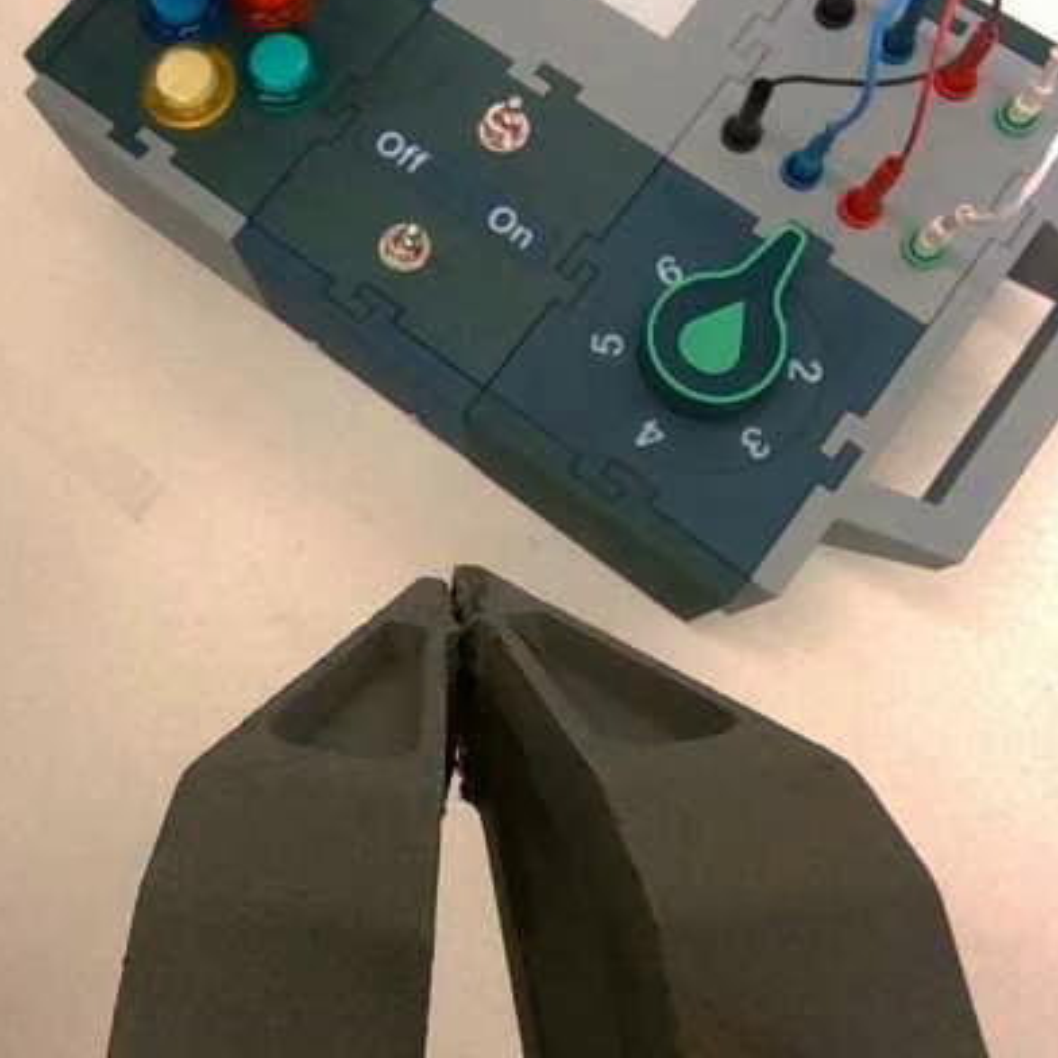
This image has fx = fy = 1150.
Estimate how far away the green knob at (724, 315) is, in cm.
33.8
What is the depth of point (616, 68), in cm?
39.2
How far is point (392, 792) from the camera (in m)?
0.08
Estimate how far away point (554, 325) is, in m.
0.37
